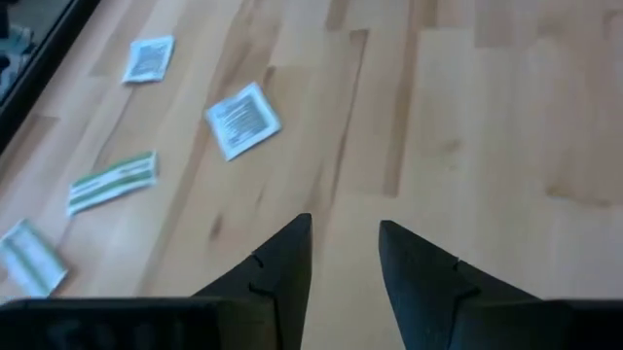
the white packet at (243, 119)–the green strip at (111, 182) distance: 13.1 cm
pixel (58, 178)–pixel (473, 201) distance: 35.8 cm
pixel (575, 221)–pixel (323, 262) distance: 15.4 cm
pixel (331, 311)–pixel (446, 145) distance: 13.7 cm
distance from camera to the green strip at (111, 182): 27.6 cm
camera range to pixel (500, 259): 18.6 cm
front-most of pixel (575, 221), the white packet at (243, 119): Pixel (575, 221)
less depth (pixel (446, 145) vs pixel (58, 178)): Pixel (446, 145)
